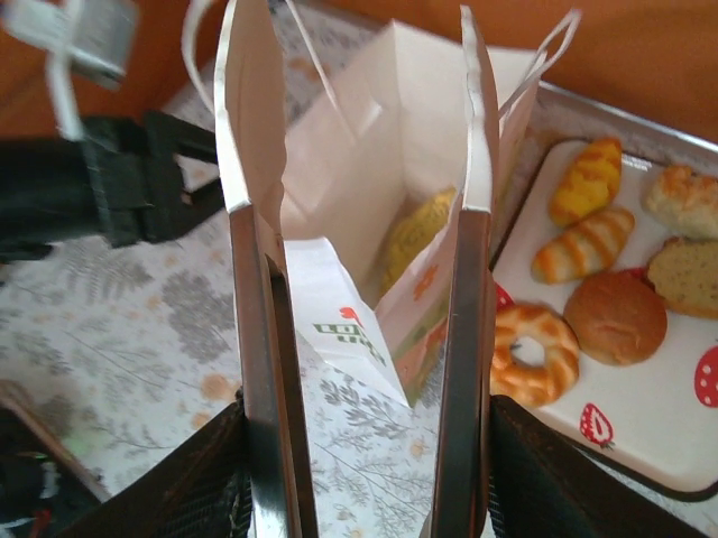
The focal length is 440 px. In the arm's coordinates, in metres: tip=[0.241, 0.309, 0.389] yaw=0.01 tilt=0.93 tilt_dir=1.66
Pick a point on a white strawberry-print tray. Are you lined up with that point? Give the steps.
White strawberry-print tray: at (650, 443)
Going straight down, the gripper lands at: (407, 471)
Error right in the picture: about 0.232 m
Error up in the picture: about 0.021 m
Picture right, in the arm's axes = (cos(yaw), sin(yaw)) = (cos(0.01), sin(0.01)) = (1.000, 0.010)
Picture up, in the arm's axes = (-sin(yaw), cos(yaw)) = (-0.010, 1.000)
Move = error right * picture right + error up * picture up = 0.232 * (1.000, 0.010) + 0.021 * (-0.010, 1.000) = (0.232, 0.023) m
Goal = tip + move = (0.241, 0.309) + (0.232, 0.023) = (0.473, 0.332) m
Length of the move = sqrt(0.232^2 + 0.023^2) = 0.233 m
Lined up (within 0.02 m)? 0.233 >= 0.02, so no
